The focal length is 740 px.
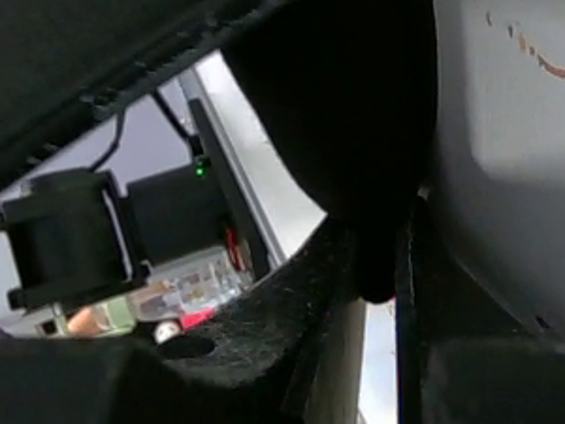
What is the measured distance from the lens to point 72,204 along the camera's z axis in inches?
19.34

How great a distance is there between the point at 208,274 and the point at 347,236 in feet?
1.429

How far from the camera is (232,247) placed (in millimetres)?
510

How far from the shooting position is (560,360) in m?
0.033

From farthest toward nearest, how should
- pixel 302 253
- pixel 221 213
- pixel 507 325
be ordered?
pixel 221 213 > pixel 302 253 > pixel 507 325

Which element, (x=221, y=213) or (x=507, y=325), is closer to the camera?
(x=507, y=325)

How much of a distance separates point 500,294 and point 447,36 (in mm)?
44

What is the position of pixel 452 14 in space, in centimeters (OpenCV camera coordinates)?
(2.5, -2.9, 10.4)

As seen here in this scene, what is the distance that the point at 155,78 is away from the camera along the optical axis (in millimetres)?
89

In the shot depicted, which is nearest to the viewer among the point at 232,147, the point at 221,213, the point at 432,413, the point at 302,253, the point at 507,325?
the point at 432,413

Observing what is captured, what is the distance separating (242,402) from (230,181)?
439 mm

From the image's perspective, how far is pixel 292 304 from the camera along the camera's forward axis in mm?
91

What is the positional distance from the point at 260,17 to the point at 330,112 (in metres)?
0.031

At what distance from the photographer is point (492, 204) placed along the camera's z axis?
0.112m

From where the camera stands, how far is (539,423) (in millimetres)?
31

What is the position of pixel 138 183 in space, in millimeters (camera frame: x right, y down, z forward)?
(-94, -20, 517)

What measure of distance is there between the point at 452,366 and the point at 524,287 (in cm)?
8.3

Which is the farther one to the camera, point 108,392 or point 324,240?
point 324,240

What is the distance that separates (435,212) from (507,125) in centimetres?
4.3

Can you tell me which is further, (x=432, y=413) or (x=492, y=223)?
(x=492, y=223)

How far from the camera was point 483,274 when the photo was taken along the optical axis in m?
0.126

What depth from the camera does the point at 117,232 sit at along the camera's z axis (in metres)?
0.514

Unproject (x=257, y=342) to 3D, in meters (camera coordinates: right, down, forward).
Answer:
(-0.002, 0.013, 0.080)
